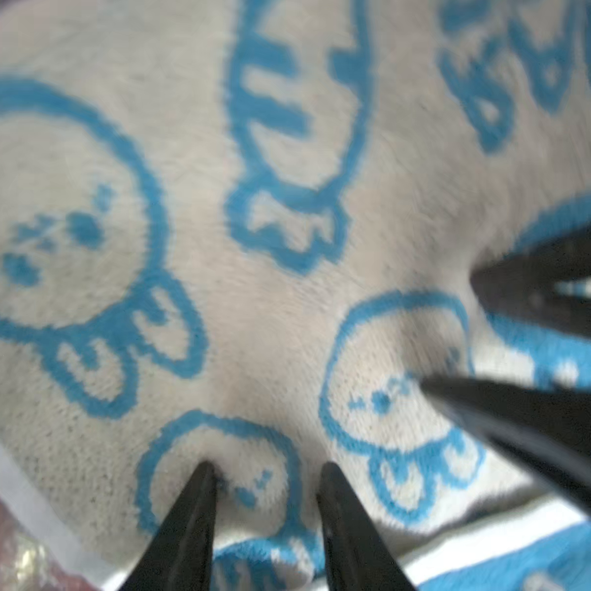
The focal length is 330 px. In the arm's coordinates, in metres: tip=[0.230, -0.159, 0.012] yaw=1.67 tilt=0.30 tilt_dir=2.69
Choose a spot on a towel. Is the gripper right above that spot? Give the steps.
Towel: at (150, 222)
Where the gripper would land: (264, 480)
Error right in the picture ~ -0.026 m
Error up in the picture ~ 0.068 m
Picture right, in the arm's axes = (cos(yaw), sin(yaw)) = (cos(1.67), sin(1.67)) = (-0.099, 0.995)
Picture up, in the arm's axes = (-sin(yaw), cos(yaw)) = (-0.995, -0.099)
Move = error right * picture right + error up * picture up = -0.026 * (-0.099, 0.995) + 0.068 * (-0.995, -0.099) = (-0.065, -0.033) m
New position = tip + move = (0.230, -0.159) + (-0.065, -0.033) = (0.165, -0.192) m
Length of the move = sqrt((-0.065)**2 + (-0.033)**2) = 0.073 m
Lined up (within 0.02 m)? 0.073 >= 0.02, so no
